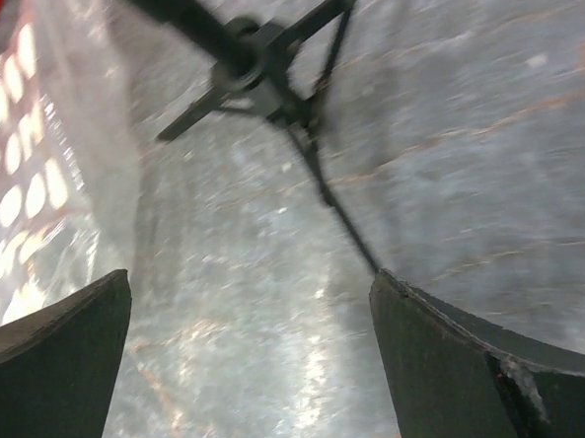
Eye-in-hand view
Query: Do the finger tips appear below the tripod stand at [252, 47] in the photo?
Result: Yes.
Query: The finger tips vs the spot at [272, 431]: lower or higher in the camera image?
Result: Higher.
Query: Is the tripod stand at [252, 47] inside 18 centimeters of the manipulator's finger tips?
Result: Yes.
